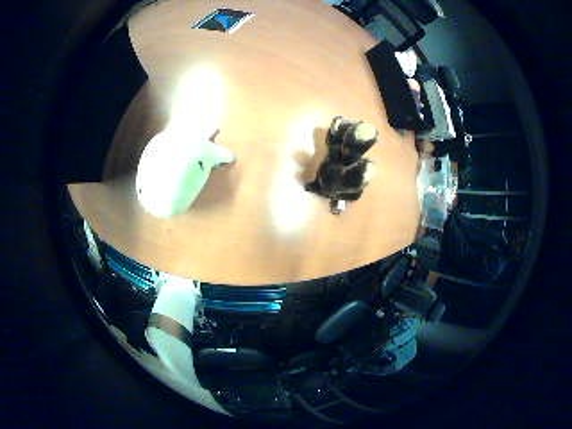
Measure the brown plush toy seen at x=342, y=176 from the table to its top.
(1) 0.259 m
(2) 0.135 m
(2) 0.135 m
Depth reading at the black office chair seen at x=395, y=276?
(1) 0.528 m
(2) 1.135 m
(2) 1.135 m
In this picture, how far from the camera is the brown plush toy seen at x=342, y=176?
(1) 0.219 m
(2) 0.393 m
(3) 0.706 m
(1) 0.219 m
